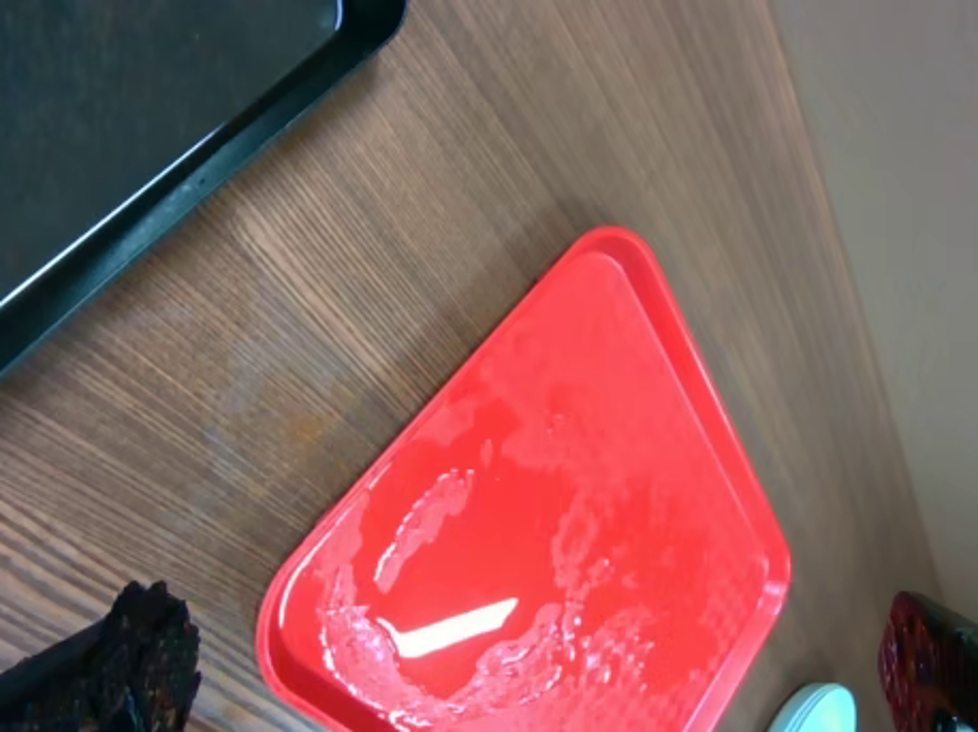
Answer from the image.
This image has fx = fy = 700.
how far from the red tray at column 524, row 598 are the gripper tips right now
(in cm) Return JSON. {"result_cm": 32.2}
